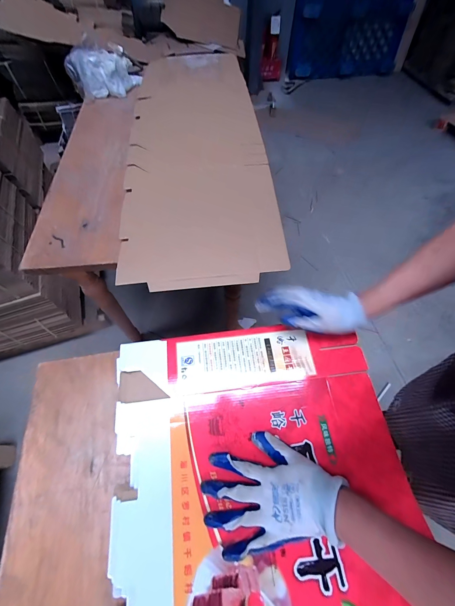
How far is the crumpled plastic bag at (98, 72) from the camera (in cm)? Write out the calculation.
Edges: (68, 75), (141, 76)
Real size ~ 29.7 cm
Size in pixels = sqrt((141 - 68)**2 + (76 - 75)**2) = 73 px
Focal length ~ 260 px
Distance from the camera = focal length * real size / size in pixels = 260 * 29.7 / 73 = 105.8 cm
